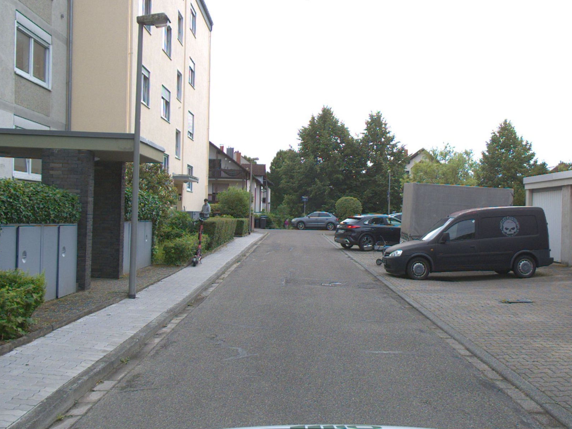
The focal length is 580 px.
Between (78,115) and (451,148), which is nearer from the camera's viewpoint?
(78,115)

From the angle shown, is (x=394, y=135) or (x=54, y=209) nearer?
(x=54, y=209)

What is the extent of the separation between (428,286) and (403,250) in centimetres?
206

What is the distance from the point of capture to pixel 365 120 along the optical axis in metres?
57.9

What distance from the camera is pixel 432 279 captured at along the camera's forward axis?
1439cm

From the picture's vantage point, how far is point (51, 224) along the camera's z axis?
28.2ft

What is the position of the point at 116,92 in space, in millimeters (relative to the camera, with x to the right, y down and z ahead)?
(-5747, -3932, 19756)

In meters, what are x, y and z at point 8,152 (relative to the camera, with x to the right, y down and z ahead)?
(-4.99, -1.06, 10.56)

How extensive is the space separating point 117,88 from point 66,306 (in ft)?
42.6

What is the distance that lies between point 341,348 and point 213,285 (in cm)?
635

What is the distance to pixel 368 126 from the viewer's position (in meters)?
56.7

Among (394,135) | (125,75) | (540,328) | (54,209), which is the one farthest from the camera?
(394,135)

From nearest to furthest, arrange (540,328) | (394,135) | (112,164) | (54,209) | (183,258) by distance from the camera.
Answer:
(540,328) → (54,209) → (112,164) → (183,258) → (394,135)

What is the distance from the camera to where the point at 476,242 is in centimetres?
1433

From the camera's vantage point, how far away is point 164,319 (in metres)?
7.99

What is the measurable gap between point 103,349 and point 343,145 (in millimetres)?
51046

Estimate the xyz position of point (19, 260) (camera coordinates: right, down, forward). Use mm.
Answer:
(-3442, 564, 7589)

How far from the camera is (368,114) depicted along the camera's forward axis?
187 ft

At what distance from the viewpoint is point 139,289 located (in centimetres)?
1027

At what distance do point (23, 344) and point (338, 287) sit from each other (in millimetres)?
7005

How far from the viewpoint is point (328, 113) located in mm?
55897

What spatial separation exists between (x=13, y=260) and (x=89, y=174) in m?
2.67

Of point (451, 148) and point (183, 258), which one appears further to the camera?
point (451, 148)
